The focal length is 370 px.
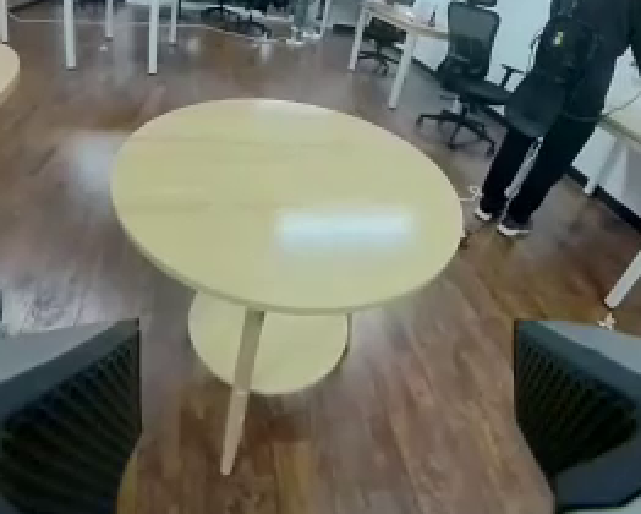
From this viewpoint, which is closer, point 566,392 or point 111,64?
point 566,392

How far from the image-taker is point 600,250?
1.872m

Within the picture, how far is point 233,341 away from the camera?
0.854 meters

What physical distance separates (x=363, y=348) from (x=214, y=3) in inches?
228.84

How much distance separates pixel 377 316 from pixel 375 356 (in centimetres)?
16.0

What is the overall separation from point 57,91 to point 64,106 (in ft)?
0.917

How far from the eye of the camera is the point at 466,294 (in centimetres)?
149.3

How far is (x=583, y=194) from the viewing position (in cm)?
237.9

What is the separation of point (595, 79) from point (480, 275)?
3.277ft

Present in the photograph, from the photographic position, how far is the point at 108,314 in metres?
1.125

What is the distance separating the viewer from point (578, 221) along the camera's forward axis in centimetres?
208.8

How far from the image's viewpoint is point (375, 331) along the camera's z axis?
1.295 meters

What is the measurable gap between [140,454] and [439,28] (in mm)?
3223

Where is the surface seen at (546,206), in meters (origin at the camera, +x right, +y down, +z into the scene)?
(1.449, -0.251, 2.154)

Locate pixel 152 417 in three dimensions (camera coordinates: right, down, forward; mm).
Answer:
(-429, 438, 954)

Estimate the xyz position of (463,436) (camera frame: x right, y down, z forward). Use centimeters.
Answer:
(40.5, 54.6, 106.7)

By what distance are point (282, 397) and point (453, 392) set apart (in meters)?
0.527

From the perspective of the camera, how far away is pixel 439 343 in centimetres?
130.1

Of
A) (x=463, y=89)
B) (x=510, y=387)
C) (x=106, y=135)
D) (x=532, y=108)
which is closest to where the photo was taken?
(x=510, y=387)

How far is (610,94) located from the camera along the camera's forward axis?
2.029 metres

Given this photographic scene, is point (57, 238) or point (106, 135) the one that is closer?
point (57, 238)

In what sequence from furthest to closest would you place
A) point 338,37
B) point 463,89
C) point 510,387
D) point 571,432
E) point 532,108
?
point 338,37, point 463,89, point 532,108, point 510,387, point 571,432
